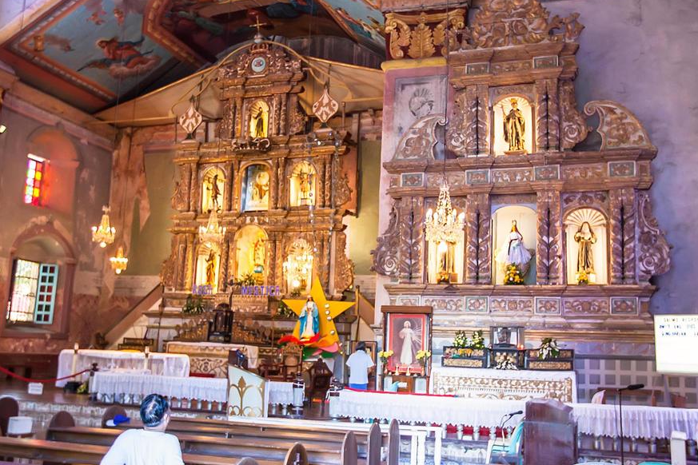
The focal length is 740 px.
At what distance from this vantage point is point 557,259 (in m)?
12.1

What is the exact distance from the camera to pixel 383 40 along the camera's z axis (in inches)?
647

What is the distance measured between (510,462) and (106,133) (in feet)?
53.7

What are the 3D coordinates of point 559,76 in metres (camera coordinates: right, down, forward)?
(3.61, -2.69, 12.64)

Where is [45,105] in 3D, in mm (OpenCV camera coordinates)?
(-7564, -3168, 18533)

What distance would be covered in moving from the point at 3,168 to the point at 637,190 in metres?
13.8

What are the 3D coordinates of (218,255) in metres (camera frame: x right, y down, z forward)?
(-3.29, 0.57, 18.77)

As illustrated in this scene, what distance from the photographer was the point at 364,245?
59.5ft

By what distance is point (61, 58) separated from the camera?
58.8 feet

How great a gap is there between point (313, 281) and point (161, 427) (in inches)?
503

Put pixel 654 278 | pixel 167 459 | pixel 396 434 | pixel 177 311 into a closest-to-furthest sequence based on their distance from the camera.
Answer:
pixel 167 459 → pixel 396 434 → pixel 654 278 → pixel 177 311

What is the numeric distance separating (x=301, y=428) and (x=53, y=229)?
13.6 m

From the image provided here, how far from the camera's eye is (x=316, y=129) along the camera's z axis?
1838 centimetres

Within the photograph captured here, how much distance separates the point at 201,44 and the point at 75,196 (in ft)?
17.9

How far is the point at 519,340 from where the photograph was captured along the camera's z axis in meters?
11.5

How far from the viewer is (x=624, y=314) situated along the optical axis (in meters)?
11.6

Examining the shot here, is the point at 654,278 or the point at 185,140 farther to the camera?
the point at 185,140

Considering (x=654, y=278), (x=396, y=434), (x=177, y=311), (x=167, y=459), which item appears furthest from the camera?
(x=177, y=311)

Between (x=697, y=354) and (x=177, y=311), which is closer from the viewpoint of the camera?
(x=697, y=354)

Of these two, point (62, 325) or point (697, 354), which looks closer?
point (697, 354)

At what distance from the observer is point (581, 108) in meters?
13.1

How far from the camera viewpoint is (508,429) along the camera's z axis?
8530mm

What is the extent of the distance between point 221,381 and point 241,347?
9.58 ft
